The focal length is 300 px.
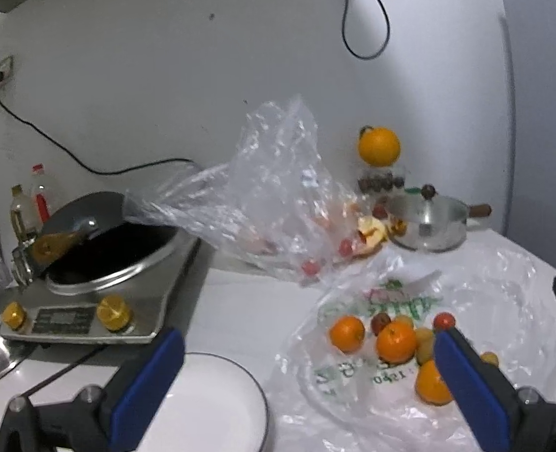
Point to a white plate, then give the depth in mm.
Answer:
[205, 425], 239 mm

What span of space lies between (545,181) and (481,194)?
0.347 meters

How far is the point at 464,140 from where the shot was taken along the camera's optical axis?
2.496 ft

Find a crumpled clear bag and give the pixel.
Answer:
[279,204]

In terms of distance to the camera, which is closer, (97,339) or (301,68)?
(97,339)

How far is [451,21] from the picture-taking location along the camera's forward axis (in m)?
0.633

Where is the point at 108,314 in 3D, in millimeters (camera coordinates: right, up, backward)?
(-193, -95, -292)

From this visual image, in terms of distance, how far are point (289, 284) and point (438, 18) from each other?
0.842 metres

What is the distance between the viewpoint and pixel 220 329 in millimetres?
392

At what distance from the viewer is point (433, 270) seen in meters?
0.352

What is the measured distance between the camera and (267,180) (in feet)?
1.452

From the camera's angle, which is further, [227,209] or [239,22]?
[239,22]

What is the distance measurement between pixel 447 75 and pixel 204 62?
2.169ft

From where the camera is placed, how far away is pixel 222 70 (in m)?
0.652

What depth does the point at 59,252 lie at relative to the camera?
27.7cm

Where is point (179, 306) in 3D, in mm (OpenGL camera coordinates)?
(-160, -126, -454)

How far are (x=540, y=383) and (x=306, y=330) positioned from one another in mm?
278

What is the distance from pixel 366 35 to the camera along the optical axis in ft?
2.122
